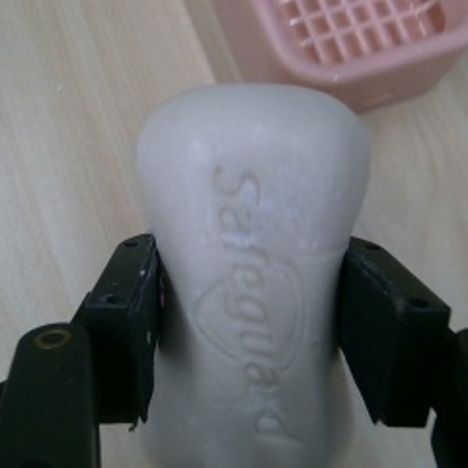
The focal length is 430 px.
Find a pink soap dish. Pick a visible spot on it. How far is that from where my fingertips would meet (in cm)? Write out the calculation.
Where the fingertips would meet: pixel (237, 258), depth ~ 11.2 cm
Pink soap dish: pixel (369, 51), depth ~ 15.8 cm
Forward = object depth - fingertip depth = 15.8 - 11.2 = 4.6 cm
Right of the fingertips ~ 5.3 cm
Down from the fingertips ~ -7.5 cm
Distance = sqrt(forward**2 + right**2 + down**2) = sqrt(4.6**2 + 5.3**2 + (-7.5)**2) = 10.3 cm
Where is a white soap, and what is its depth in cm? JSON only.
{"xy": [254, 149], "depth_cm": 7.2}
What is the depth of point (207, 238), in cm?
7.4
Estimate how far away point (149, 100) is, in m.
0.17
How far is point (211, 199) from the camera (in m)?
0.07
